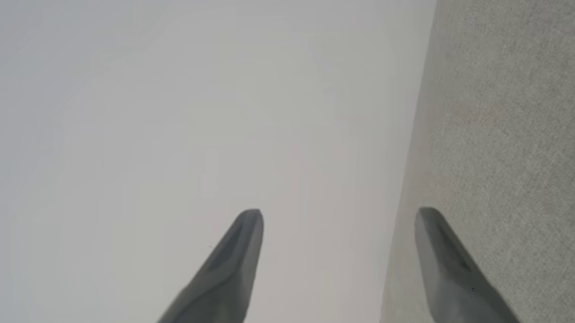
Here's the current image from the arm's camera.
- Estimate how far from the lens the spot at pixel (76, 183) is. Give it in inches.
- About 27 in.
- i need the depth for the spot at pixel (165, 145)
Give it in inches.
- About 26 in.
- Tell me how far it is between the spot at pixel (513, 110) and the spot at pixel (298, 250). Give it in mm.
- About 640 mm.
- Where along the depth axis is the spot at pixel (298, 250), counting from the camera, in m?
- About 0.79 m.
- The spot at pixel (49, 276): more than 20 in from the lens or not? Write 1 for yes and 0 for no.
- 1
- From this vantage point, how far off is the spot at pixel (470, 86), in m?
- About 0.25 m.
